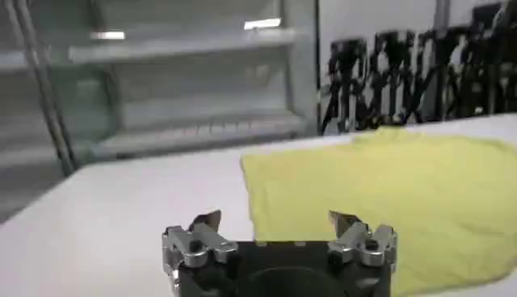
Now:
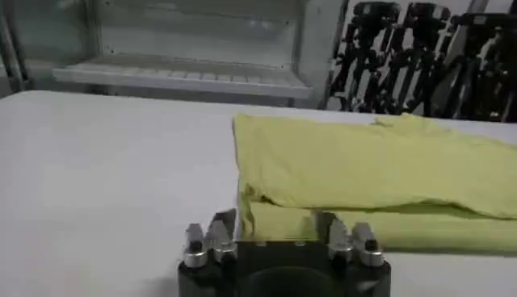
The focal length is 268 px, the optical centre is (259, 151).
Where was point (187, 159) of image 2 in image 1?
[212, 193]
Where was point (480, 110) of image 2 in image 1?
[466, 108]
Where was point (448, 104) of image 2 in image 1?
[436, 109]
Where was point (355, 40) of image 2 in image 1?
[337, 72]
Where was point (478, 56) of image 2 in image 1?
[450, 63]
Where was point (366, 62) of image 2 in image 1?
[350, 89]
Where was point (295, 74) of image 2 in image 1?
[291, 111]
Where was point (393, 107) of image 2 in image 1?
[385, 122]
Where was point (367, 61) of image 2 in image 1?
[351, 88]
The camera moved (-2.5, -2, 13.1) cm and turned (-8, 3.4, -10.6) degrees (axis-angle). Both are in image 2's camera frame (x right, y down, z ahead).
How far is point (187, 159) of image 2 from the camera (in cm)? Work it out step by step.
Match in image 1: (212, 193)
Lens distortion: small
Corrected for the turn = (212, 193) rotated by (8, -3.4, 10.6) degrees = (192, 145)
Disparity in y = 145 - 159 = -14 px
Pixels from centre = 145 - 151 = -6 px
Depth = (focal length · move down - pixels from centre · move ahead) / disparity = (268 · (-2) - (-6) · 13.1) / (-14) = (-536 - (-78.6)) / (-14) = -457.4 / (-14) = 32.7 cm
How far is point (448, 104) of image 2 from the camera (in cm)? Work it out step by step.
Match in image 1: (436, 109)
Lens distortion: small
Corrected for the turn = (436, 109) rotated by (8, -3.4, 10.6) degrees = (426, 104)
Disparity in x = 426 - 448 = -22 px
Pixels from centre = 426 - 259 = 167 px
Depth = (focal length · move right - pixels from centre · move ahead) / disparity = (268 · (-2.5) - 167 · 13.1) / (-22) = (-670 - 2187.7) / (-22) = -2857.7 / (-22) = 129.9 cm
